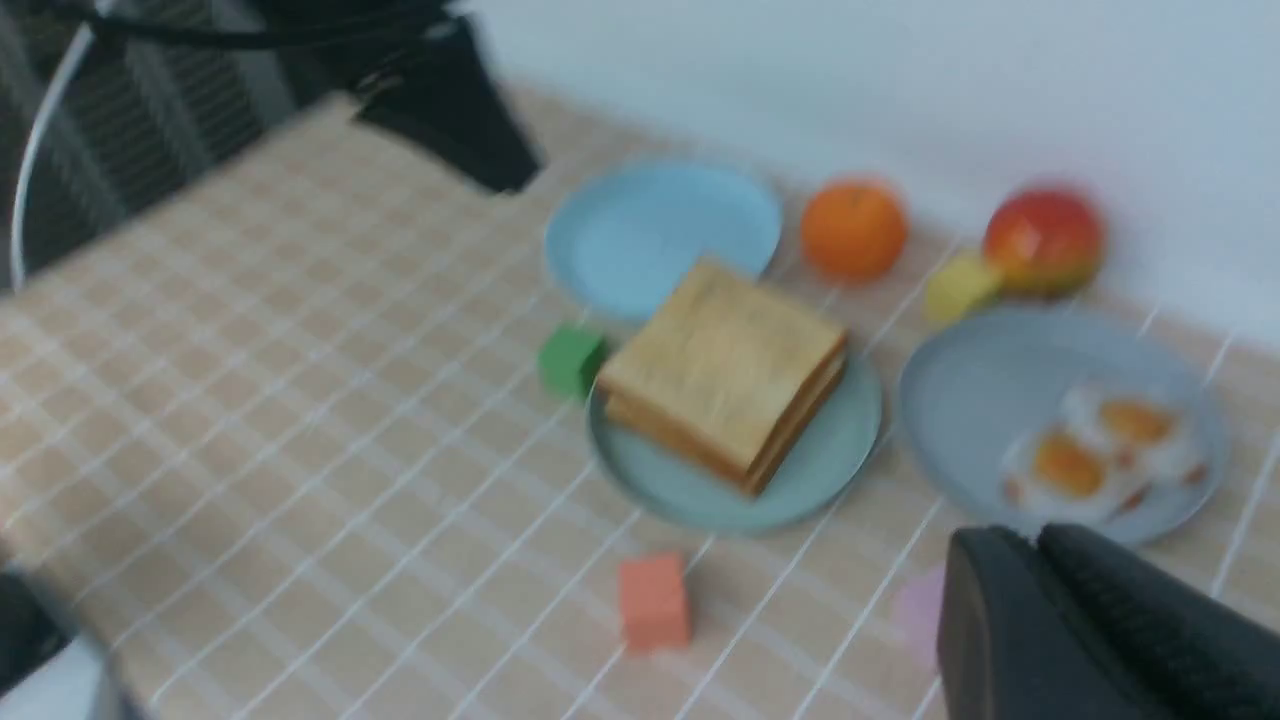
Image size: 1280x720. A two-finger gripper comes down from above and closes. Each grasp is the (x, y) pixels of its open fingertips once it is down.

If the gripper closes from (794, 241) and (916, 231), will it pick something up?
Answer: Yes

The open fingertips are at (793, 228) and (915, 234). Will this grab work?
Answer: Yes

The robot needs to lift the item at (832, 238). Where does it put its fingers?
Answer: [[791, 230], [917, 234]]

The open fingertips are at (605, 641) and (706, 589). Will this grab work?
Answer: Yes

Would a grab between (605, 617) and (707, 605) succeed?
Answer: Yes

